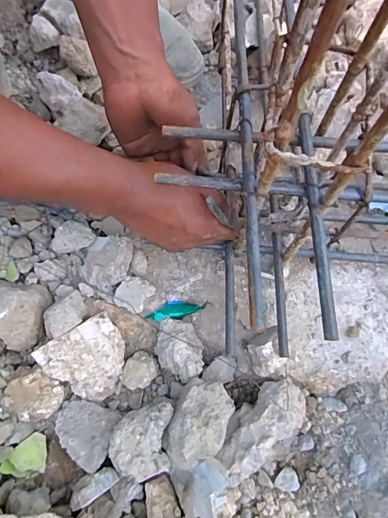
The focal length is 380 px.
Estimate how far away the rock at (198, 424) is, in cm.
34.6
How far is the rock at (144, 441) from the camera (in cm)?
35.3
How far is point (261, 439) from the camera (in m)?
0.336
